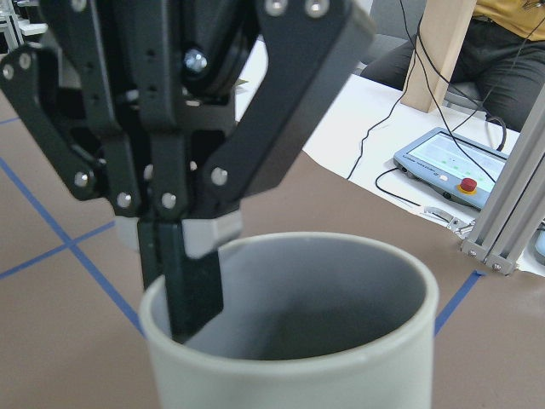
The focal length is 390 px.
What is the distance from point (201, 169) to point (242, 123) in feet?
0.068

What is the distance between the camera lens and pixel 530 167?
1.419 feet

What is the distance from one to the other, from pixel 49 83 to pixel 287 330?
0.441 ft

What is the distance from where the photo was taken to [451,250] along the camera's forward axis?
1.776 ft

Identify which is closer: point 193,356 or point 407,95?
point 193,356

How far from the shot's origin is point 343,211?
1.961ft

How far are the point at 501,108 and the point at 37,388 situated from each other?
129.3 cm

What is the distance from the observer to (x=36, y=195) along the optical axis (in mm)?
587

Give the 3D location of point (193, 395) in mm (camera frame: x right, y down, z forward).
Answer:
(-21, 50, 102)

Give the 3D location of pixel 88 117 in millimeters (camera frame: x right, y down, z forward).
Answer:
(-61, -28, 130)

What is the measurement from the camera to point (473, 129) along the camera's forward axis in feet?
3.529

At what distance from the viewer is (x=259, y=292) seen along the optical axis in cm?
16.5

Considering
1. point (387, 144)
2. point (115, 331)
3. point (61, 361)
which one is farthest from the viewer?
point (387, 144)

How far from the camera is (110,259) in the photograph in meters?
0.496

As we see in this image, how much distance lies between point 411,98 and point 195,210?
1.158 m

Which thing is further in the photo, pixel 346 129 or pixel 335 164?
pixel 346 129

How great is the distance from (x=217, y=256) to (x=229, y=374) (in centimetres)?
5.2

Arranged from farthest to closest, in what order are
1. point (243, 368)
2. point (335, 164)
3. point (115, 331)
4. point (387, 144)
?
point (387, 144), point (335, 164), point (115, 331), point (243, 368)

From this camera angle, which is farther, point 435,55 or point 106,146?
point 435,55

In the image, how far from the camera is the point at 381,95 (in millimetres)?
1231

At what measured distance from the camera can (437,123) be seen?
1.096m

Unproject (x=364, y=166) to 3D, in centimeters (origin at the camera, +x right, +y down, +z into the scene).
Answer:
(20.7, -8.4, 90.2)

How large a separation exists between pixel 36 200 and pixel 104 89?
544mm
